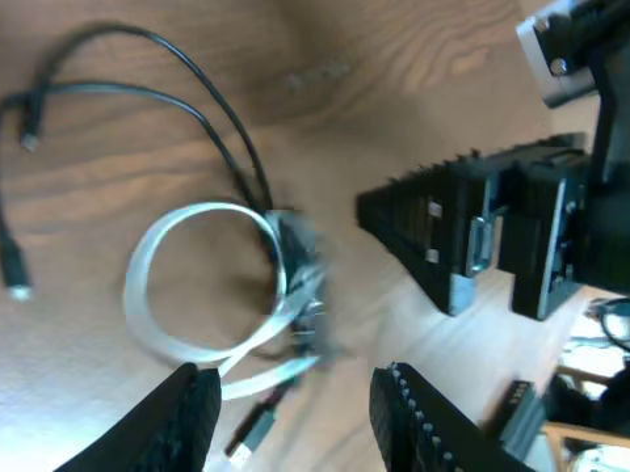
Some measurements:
Q: Work out how far left or right the black plug at (x=9, y=256) is from the claw.
A: 14.8 cm left.
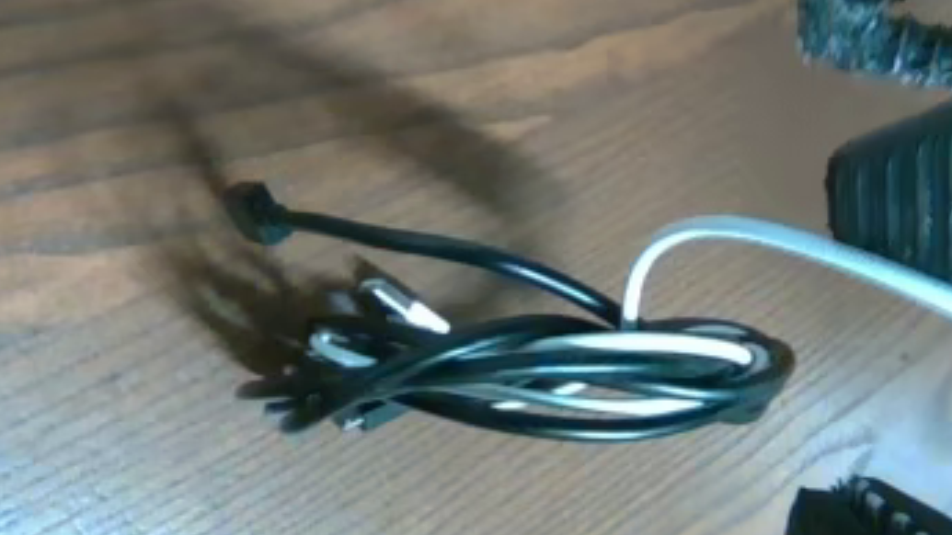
Q: Work out how far left or right the small black plug at (x=255, y=210) is from the claw.
A: 3.7 cm left.
